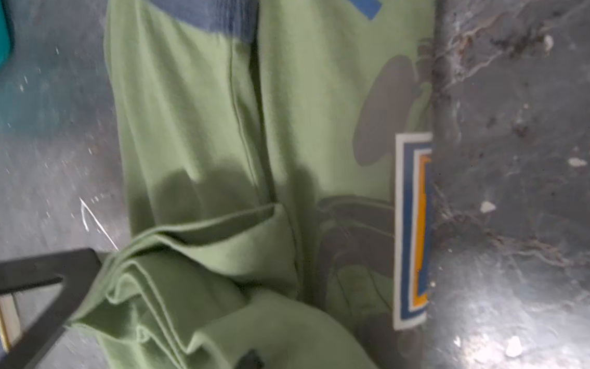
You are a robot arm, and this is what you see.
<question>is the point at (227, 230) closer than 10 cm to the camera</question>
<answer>No.</answer>
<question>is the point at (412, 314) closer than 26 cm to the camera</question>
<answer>Yes.</answer>
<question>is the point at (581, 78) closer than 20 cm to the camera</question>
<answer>Yes.</answer>
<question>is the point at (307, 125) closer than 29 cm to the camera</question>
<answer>Yes.</answer>
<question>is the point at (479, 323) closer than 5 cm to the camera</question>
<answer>No.</answer>
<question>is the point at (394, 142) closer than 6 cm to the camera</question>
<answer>No.</answer>
